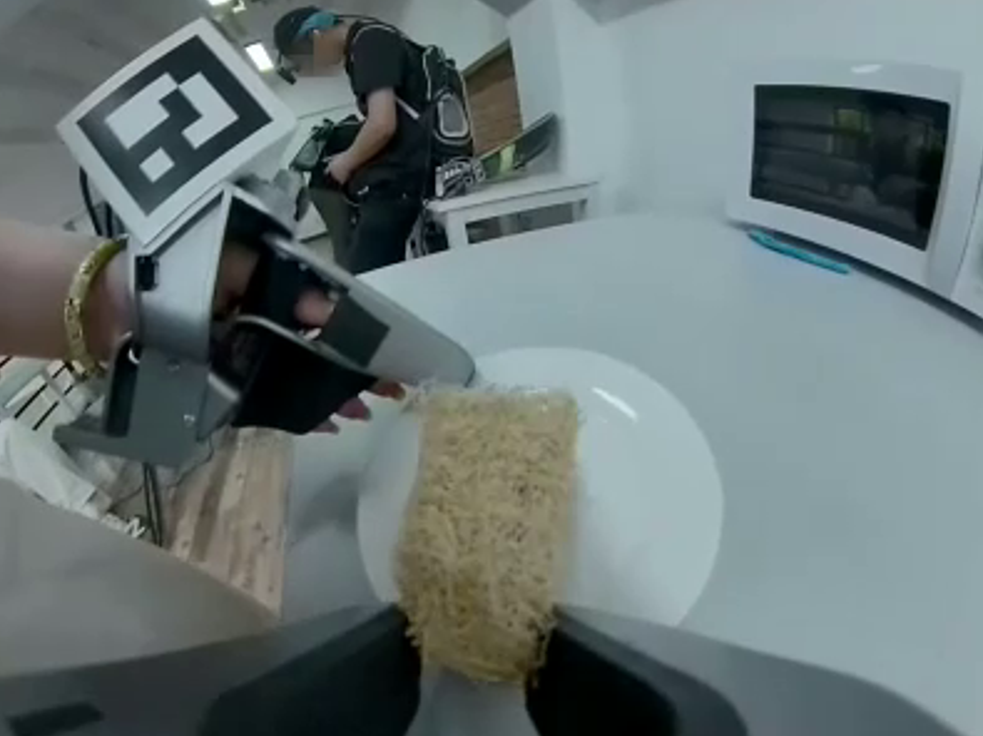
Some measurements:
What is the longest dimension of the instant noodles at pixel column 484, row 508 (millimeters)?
The estimated length of the instant noodles at pixel column 484, row 508 is 79 millimeters.

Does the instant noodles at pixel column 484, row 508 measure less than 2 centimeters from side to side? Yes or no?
No

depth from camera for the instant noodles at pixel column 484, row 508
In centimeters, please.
The distance between the lens and the instant noodles at pixel column 484, row 508 is 9.7 centimeters.

